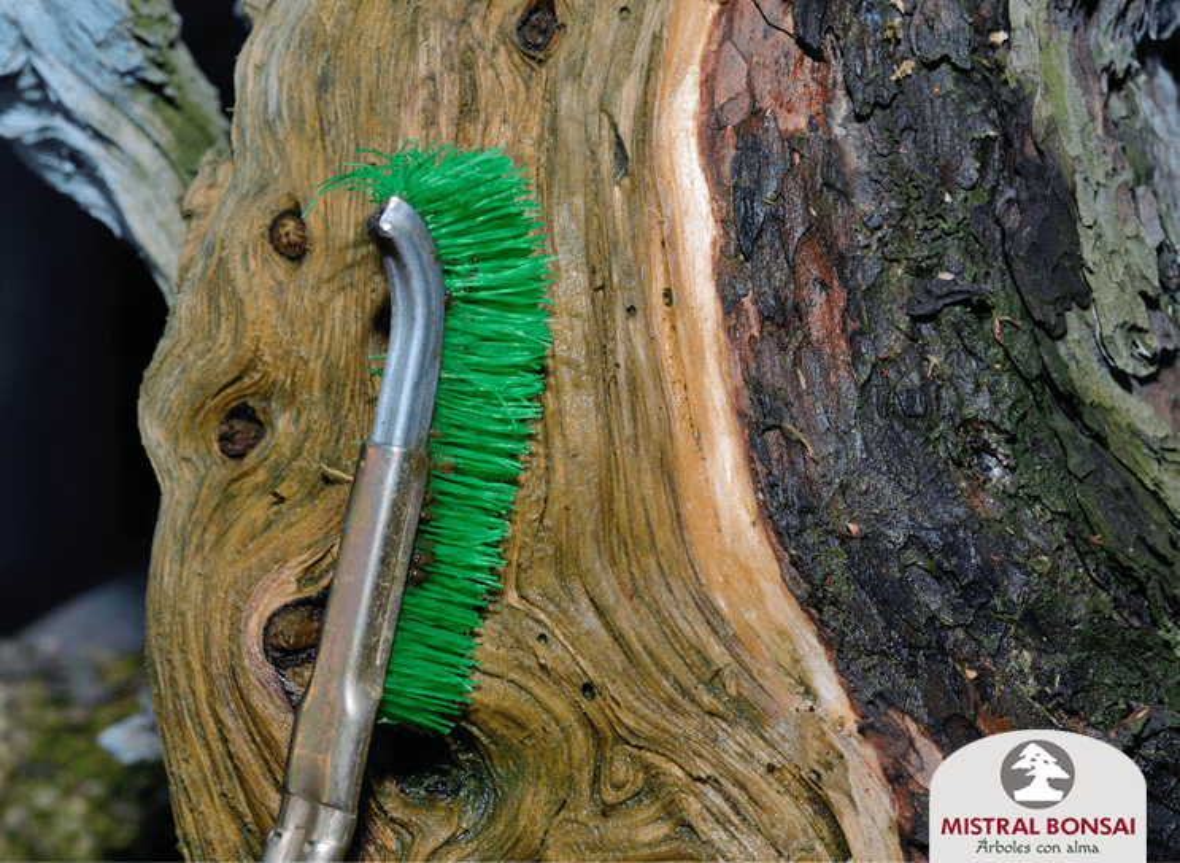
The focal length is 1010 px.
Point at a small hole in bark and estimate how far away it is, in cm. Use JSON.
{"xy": [294, 642], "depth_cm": 11.4}
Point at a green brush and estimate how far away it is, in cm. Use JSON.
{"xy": [464, 407], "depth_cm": 11.4}
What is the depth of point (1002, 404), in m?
0.107
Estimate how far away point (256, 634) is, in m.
0.113
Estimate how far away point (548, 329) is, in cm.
11.4
